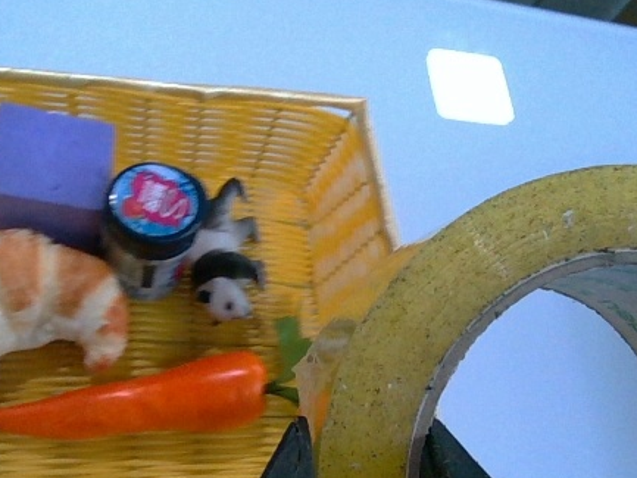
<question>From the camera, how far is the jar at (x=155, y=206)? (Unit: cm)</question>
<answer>Its depth is about 28.6 cm.</answer>
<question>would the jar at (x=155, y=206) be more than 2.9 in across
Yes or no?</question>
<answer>No.</answer>
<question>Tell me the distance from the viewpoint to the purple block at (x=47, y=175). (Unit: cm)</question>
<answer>Its depth is about 29.8 cm.</answer>
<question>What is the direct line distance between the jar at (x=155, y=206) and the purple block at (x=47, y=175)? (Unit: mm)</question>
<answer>My estimate is 62 mm.</answer>
